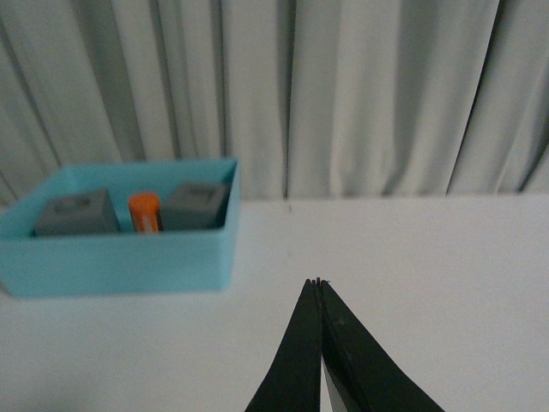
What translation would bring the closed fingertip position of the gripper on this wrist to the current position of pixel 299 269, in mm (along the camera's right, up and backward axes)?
(30, -66, -414)

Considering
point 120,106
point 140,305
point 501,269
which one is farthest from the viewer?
point 120,106

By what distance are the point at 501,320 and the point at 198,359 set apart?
373mm

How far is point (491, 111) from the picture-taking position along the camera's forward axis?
1.934ft

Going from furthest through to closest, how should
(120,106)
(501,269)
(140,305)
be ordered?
(120,106)
(501,269)
(140,305)

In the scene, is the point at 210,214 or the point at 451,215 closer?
the point at 210,214

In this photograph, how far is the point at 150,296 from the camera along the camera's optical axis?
471mm

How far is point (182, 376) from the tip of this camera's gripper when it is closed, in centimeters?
32.8

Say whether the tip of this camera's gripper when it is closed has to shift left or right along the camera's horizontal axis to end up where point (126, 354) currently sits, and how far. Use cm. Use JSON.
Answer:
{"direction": "left", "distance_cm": 17.9}

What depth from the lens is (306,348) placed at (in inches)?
2.81

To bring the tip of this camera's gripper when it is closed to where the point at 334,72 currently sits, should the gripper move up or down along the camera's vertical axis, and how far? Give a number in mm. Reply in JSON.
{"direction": "up", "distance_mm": 242}

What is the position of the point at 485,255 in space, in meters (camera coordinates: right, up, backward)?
(0.330, -0.071, -0.531)

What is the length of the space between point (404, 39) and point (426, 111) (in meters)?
0.126

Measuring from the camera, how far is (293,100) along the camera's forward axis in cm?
57.4

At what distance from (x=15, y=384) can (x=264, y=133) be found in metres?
0.487

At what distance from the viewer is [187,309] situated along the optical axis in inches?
17.70

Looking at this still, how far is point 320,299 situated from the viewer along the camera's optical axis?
0.287ft

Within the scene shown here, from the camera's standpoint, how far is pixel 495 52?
540mm

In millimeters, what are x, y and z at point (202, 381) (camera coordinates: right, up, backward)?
(-78, -183, -361)

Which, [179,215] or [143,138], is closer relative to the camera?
[179,215]

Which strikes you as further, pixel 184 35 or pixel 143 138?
pixel 143 138

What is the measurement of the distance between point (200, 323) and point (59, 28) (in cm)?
48.8

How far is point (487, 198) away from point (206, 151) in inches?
22.13

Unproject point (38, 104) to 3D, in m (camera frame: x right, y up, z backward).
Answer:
(-0.402, 0.180, -0.575)

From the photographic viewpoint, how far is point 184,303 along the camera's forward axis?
0.459m

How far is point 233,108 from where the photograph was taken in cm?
57.6

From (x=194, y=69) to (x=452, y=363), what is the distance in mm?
533
